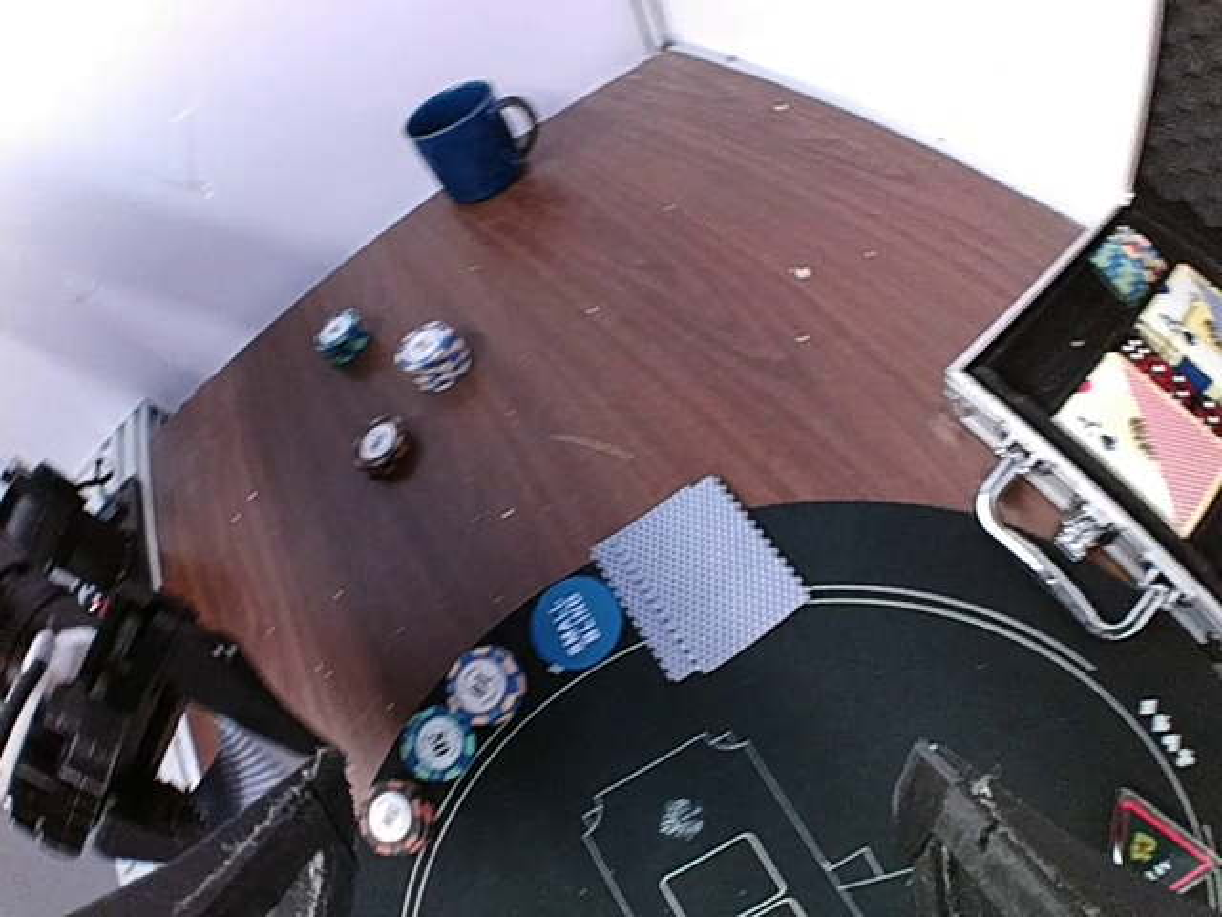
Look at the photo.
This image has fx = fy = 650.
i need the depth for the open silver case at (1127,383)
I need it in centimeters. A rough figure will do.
Around 27cm.
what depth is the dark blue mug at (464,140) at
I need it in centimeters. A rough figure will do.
Around 49cm.
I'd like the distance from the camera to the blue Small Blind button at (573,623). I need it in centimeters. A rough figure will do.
Around 32cm.
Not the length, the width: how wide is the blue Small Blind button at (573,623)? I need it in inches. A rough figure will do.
Around 2in.
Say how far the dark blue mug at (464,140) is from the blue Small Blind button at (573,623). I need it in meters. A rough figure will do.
Around 0.40m.
